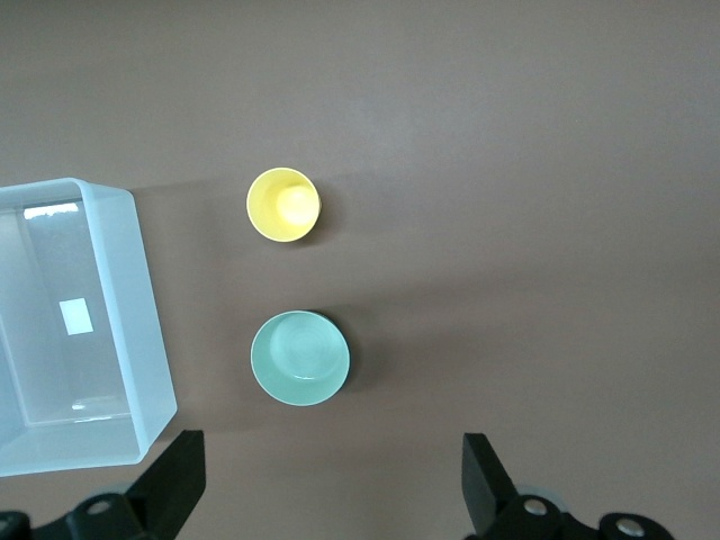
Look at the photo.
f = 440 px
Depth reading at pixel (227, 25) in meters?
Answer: 0.498m.
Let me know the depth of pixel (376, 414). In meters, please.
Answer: About 0.583m from the camera.
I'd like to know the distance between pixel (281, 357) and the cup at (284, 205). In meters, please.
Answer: My estimate is 0.197m.
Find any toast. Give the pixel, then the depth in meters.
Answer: I don't see any toast in this image.
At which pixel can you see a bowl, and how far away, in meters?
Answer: (300, 358), 0.571m
